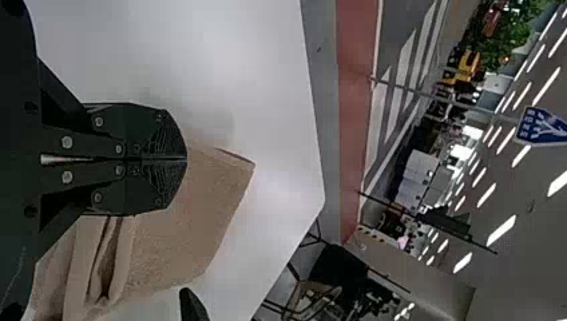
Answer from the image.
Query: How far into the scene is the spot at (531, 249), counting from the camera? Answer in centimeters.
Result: 379.8 centimeters
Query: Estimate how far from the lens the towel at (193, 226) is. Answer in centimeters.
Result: 33.2 centimeters
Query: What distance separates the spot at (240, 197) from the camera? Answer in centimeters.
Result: 38.2 centimeters
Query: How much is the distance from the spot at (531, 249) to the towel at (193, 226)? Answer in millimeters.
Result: 4974 millimeters
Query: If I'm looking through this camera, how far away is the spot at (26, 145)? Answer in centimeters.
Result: 9.1 centimeters
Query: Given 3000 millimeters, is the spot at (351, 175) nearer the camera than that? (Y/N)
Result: N
